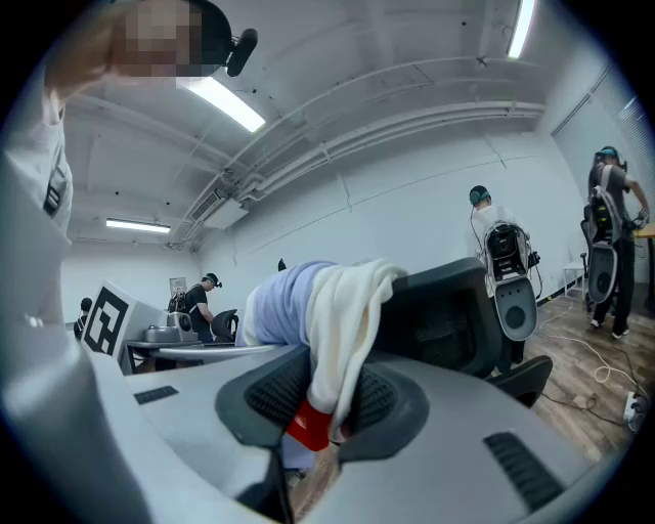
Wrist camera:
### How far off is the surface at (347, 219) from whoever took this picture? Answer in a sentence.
Relative to the camera, the surface at (347, 219) sits at a depth of 81.1 inches.

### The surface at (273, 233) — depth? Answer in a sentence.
In camera coordinates, the surface at (273, 233) has a depth of 100.7 inches.

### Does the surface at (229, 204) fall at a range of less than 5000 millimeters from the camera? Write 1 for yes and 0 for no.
1

